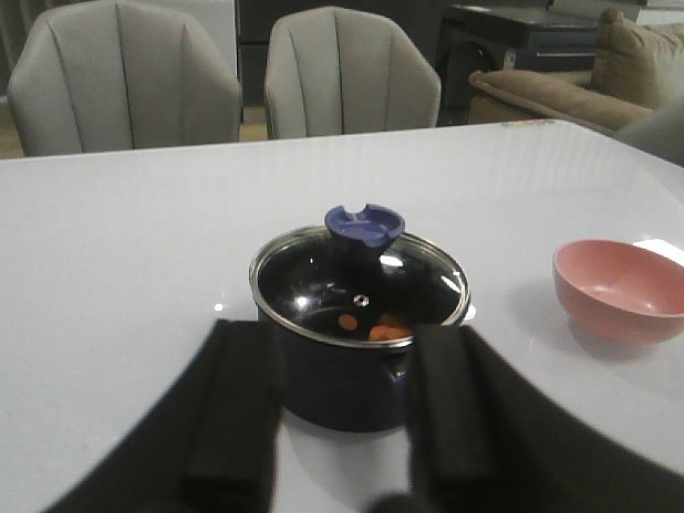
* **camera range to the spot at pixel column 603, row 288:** 55.9 centimetres
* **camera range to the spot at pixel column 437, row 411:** 9.3 centimetres
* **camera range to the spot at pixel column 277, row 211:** 71.8 centimetres
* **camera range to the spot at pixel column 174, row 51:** 125.6 centimetres
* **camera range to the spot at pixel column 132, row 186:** 76.0 centimetres
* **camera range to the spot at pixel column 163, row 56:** 125.8 centimetres
